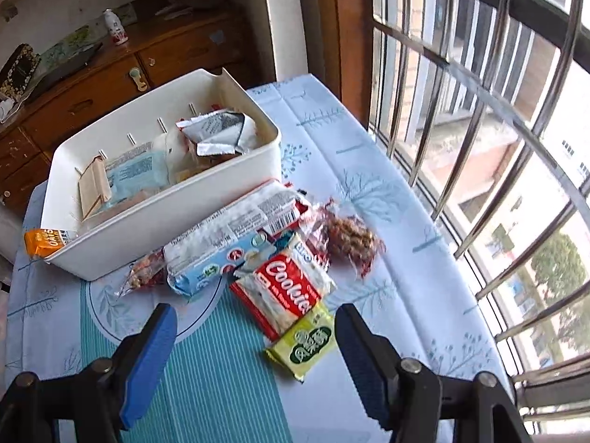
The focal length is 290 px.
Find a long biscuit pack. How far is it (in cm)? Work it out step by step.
Location: (227, 238)
Edges: (167, 278), (294, 193)
Apparent size = sqrt((294 - 167)^2 + (278 - 193)^2) = 153 px
Actual size ≈ 15.1 cm
Depth = focal length * actual size / apparent size = 290 * 15.1 / 153 = 28.6 cm
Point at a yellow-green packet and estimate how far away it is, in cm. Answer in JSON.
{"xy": [304, 343], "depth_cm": 24.2}
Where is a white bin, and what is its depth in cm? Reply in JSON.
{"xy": [149, 228], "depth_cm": 30.3}
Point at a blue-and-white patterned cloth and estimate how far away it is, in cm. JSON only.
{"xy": [217, 402], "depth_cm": 24.2}
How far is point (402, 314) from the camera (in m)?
0.251
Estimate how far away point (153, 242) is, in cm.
32.8
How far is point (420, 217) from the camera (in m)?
0.300
